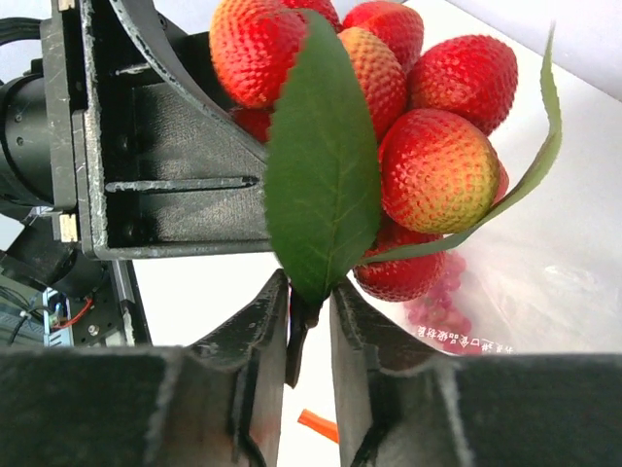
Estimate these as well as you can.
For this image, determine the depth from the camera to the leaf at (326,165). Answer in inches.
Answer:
About 4 inches.
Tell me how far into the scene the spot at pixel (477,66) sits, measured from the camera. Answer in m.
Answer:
About 0.13 metres.
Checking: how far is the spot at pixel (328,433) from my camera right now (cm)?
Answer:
About 31 centimetres.
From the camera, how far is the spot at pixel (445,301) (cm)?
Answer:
About 41 centimetres.
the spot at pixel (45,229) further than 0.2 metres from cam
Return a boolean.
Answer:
True
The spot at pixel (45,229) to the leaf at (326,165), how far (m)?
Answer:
About 0.48 metres.
